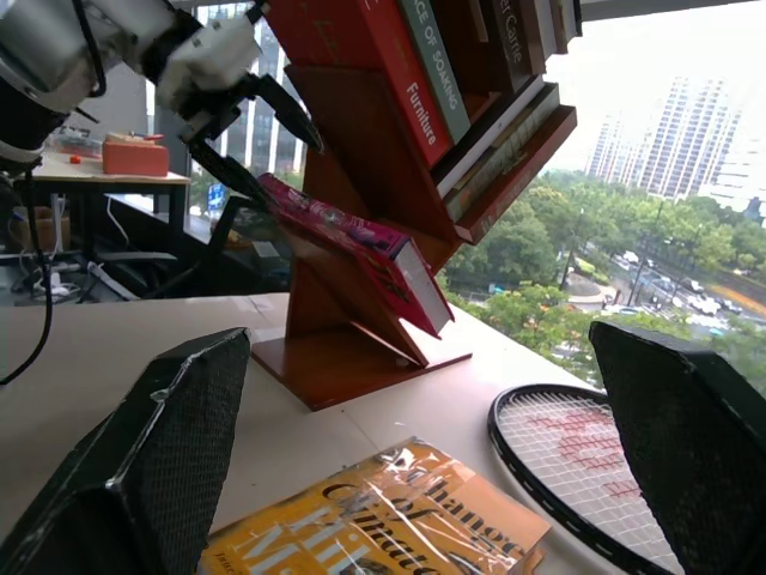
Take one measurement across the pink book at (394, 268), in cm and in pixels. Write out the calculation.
Physical size ≈ 20.7 cm
Opposite edges: (301, 192), (453, 316)
Apparent size = √((453 − 301)² + (316 − 192)²) = 196 px
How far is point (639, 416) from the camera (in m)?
0.08
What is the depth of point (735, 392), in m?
0.07
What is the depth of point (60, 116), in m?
0.36
